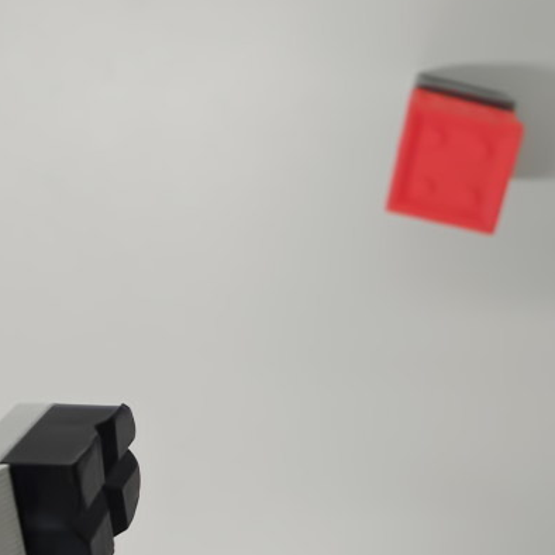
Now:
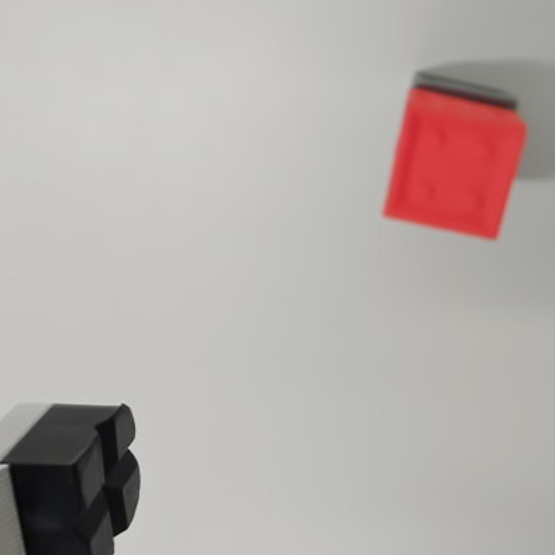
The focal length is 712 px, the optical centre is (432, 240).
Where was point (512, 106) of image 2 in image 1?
[509, 107]
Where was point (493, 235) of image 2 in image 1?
[492, 231]
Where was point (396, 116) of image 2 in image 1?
[398, 115]
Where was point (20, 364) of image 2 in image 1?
[33, 354]
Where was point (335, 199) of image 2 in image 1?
[339, 195]
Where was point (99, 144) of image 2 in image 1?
[111, 141]
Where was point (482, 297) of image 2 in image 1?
[480, 291]
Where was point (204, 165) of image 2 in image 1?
[213, 162]
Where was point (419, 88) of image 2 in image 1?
[421, 88]
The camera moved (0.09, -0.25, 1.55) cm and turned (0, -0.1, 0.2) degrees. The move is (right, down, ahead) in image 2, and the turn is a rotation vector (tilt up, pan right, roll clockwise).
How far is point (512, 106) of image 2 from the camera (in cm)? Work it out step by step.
Same point in image 1: (509, 107)
Lens distortion: small
With the camera's turn undone = (509, 107) rotated by (0, 0.1, -0.2) degrees = (510, 107)
Disparity in x = 510 − 512 = -2 px, too small to triangulate
Estimated depth ≈ 36.2 cm
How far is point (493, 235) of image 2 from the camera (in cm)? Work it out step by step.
Same point in image 1: (492, 231)
Lens distortion: small
With the camera's turn undone = (492, 231) rotated by (0, 0.1, -0.2) degrees = (493, 231)
Disparity in y = 231 − 235 = -4 px, too small to triangulate
Estimated depth ≈ 32.7 cm
